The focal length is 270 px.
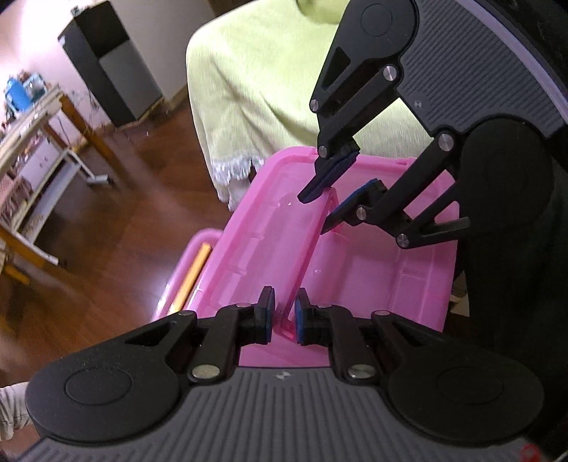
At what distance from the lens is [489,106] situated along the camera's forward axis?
0.061 metres

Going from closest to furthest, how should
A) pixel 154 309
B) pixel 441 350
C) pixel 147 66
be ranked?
pixel 441 350
pixel 154 309
pixel 147 66

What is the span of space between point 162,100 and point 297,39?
4.526 ft

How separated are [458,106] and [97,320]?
1121mm

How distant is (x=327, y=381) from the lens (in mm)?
56

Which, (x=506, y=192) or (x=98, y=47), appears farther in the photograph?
(x=98, y=47)

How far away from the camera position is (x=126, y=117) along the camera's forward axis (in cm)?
139.7

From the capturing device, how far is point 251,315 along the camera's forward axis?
0.377 ft

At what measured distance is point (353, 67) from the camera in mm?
95

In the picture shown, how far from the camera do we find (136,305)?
773mm

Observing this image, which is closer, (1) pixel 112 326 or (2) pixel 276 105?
(2) pixel 276 105

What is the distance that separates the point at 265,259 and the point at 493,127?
16.6 cm

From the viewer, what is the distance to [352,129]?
12.1 centimetres

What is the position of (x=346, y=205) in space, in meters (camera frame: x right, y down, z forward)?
(0.035, -0.015, 0.152)

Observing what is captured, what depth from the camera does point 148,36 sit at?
4.106ft

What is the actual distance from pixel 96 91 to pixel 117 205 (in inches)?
33.76

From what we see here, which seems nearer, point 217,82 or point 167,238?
point 217,82

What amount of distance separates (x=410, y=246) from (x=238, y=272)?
0.125 m

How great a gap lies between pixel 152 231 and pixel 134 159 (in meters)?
0.732

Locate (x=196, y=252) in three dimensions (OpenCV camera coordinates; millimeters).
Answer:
(-135, 31, 384)

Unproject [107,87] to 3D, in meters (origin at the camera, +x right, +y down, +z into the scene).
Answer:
(-1.104, -0.891, 1.174)

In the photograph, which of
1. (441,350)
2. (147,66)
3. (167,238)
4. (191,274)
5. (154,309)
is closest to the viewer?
(441,350)

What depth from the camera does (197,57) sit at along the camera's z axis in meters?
0.366
